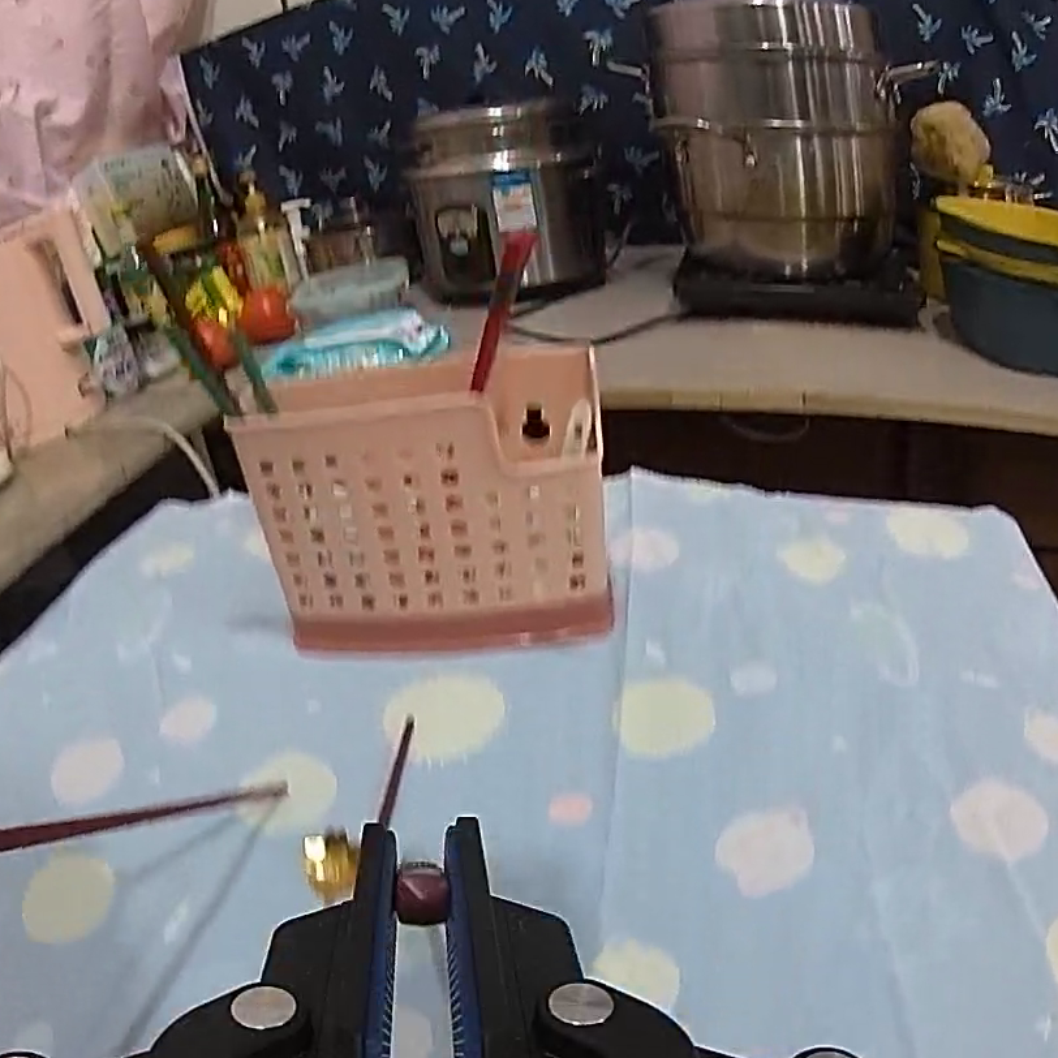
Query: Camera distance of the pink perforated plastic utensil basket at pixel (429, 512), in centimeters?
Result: 40.3 centimeters
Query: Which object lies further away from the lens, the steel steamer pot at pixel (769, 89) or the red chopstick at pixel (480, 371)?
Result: the steel steamer pot
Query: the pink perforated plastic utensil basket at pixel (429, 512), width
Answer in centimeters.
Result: 18.2 centimeters
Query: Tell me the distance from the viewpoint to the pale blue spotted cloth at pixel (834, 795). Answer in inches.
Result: 12.4 inches
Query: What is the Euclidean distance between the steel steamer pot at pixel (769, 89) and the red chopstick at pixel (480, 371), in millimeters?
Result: 558 millimeters
